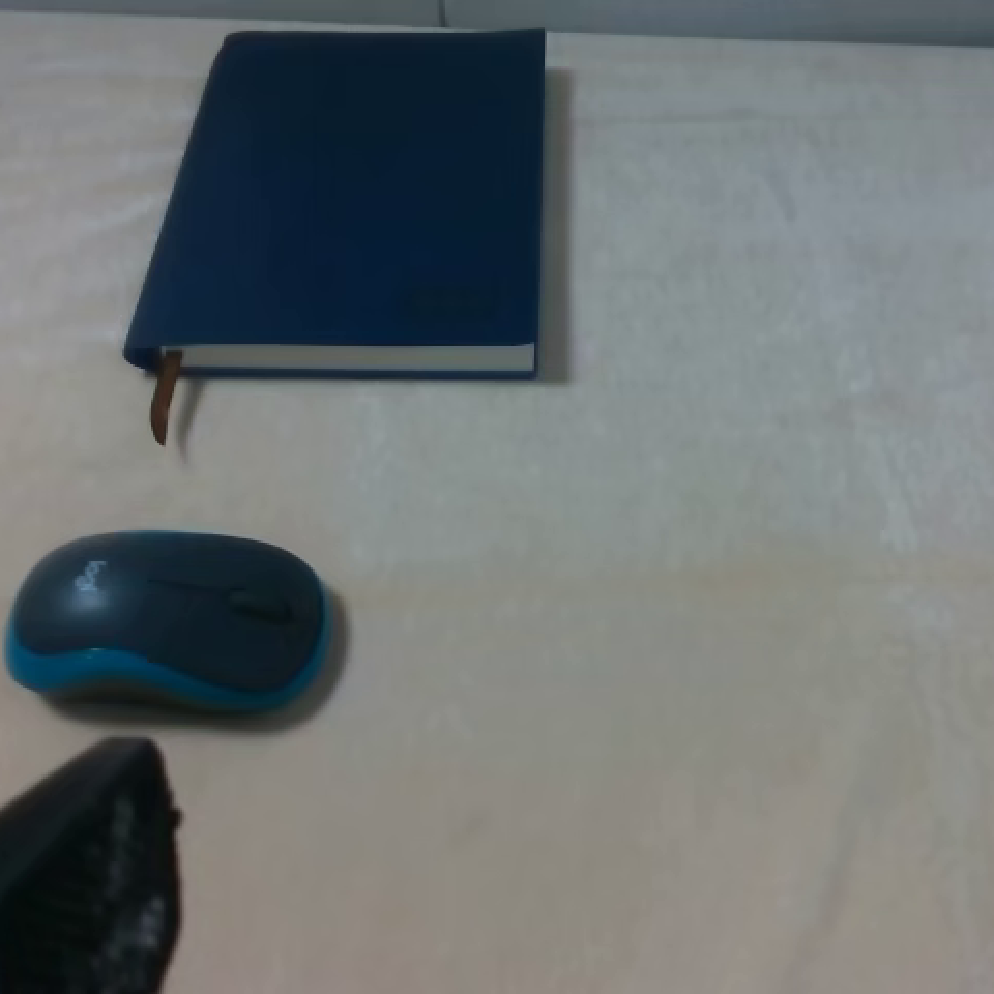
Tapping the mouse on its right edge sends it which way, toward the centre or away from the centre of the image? away from the centre
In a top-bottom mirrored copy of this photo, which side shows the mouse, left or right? left
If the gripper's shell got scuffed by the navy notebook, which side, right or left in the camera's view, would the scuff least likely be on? right
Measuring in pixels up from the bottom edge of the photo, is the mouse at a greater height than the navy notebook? no
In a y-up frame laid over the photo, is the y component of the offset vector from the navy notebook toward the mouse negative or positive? negative
